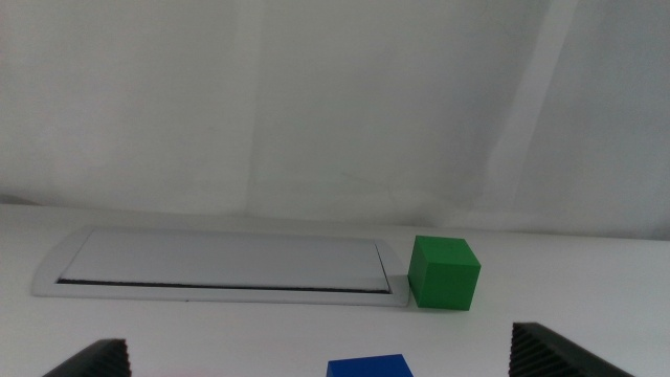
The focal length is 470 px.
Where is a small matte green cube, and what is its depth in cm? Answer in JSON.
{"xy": [445, 266], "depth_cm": 42.3}
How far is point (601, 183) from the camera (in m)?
0.615
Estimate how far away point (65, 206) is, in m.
0.549
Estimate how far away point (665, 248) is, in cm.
59.0
